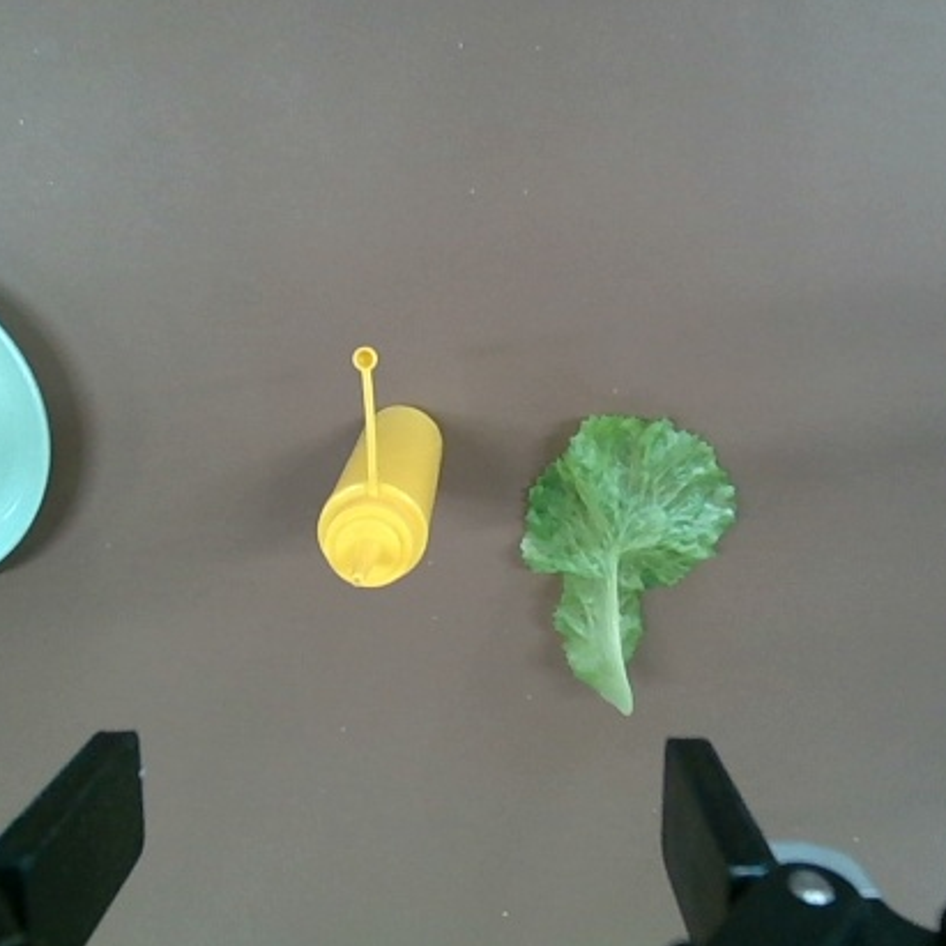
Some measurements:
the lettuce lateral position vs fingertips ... 10.3 cm to the right.
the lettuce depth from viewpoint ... 50.7 cm.
